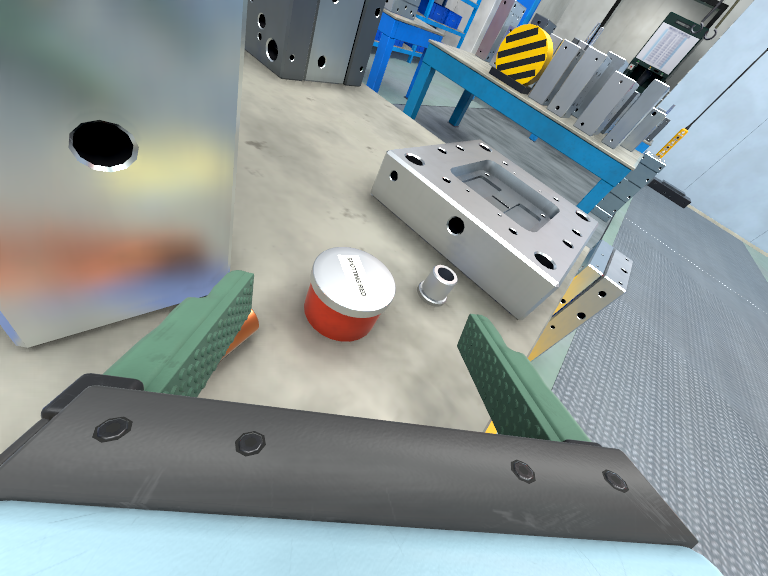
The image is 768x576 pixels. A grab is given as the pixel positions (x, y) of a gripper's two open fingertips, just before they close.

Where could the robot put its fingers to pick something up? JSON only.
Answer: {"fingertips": [[414, 278], [452, 305]]}

